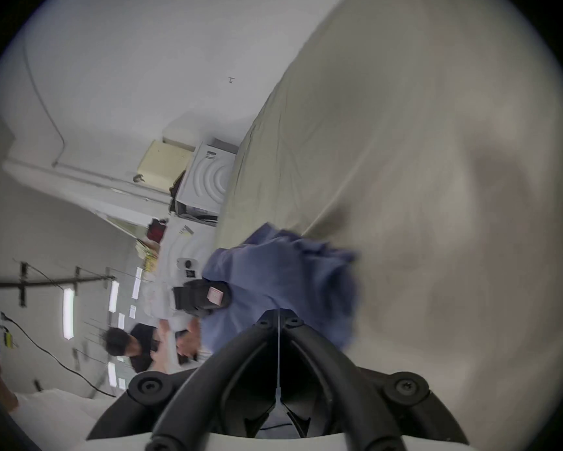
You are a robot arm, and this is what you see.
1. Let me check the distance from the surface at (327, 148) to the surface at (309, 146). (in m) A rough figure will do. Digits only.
0.05
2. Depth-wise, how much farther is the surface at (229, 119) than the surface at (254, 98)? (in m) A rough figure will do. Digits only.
0.20
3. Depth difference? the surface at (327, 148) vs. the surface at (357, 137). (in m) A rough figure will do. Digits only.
0.05
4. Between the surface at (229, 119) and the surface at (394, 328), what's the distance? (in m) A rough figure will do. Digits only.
1.52
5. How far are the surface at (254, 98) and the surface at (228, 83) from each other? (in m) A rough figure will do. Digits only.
0.20
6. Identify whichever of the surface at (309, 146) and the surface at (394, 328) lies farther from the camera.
surface at (309, 146)
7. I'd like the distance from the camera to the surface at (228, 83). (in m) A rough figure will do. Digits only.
0.93
